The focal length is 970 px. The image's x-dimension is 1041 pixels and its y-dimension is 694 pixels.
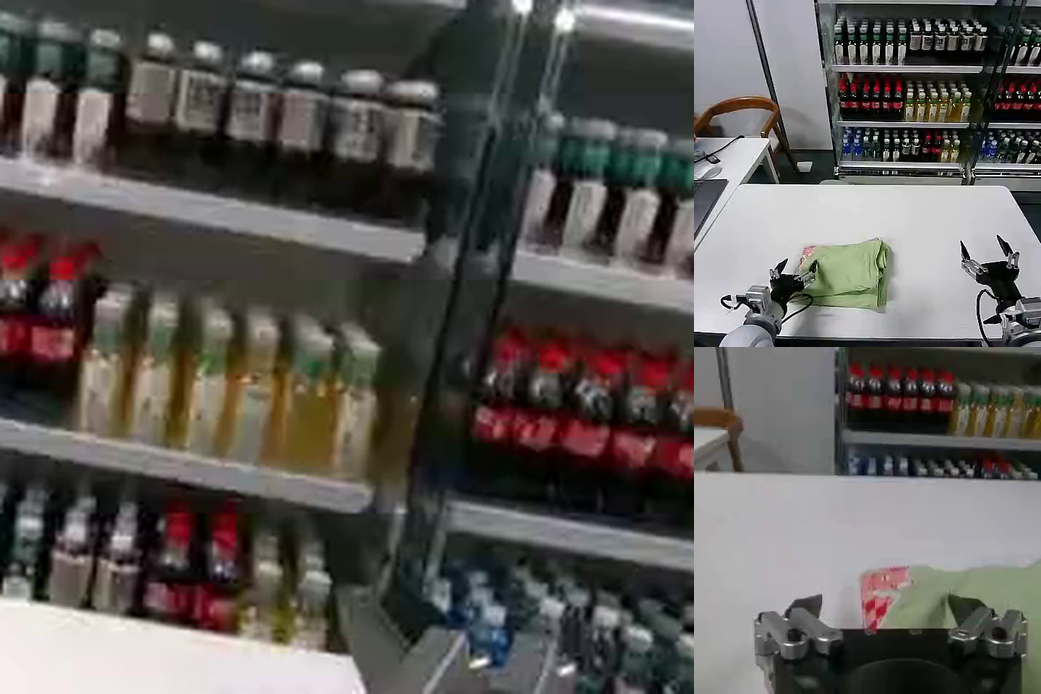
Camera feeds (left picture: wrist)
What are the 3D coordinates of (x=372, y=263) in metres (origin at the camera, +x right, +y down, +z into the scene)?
(0.033, -0.138, 1.696)

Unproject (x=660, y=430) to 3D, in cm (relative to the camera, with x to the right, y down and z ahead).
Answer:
(43.2, 12.2, 149.4)

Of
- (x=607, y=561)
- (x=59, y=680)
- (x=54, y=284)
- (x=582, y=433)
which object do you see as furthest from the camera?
(x=607, y=561)

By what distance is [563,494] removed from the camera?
149.3 centimetres

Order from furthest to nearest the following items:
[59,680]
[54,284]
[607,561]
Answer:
[607,561] → [54,284] → [59,680]

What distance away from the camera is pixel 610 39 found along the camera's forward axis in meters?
1.427

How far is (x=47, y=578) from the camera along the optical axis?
137.2 centimetres

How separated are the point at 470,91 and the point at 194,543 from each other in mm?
728

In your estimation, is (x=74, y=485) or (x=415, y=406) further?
(x=74, y=485)

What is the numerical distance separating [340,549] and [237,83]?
702mm

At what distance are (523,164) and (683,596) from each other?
835 millimetres

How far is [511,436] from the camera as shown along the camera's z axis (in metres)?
1.447

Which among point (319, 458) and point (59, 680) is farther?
point (319, 458)

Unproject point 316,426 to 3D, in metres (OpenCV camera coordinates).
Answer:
(-0.048, 0.115, 1.404)

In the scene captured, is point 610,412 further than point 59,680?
Yes

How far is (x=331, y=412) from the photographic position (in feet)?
4.603

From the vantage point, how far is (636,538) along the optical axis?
145.6cm

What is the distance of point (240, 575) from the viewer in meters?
1.415

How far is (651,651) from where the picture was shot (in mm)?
1520

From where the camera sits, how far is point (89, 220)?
1.635 m

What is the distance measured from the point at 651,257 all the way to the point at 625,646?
0.563 metres

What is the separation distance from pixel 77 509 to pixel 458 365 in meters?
0.614

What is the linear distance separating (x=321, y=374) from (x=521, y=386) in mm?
283
